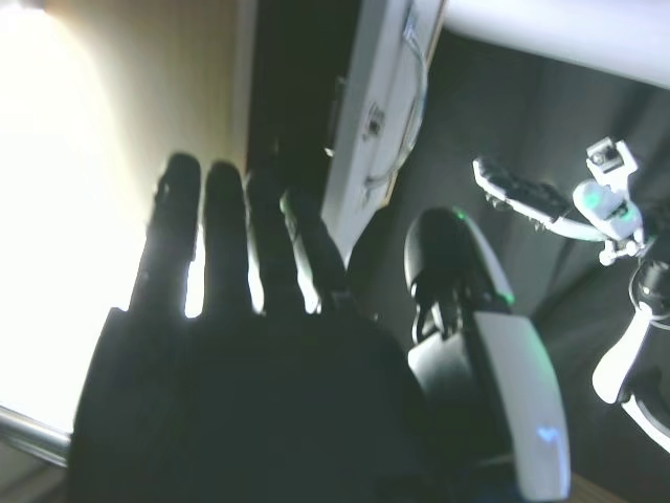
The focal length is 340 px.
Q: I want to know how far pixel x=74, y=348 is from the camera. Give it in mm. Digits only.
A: 280
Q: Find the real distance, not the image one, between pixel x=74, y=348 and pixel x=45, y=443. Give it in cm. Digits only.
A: 10.1
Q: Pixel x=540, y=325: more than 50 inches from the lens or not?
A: No.
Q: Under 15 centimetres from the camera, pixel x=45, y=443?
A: No.
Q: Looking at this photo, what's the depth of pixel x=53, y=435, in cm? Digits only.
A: 28.9
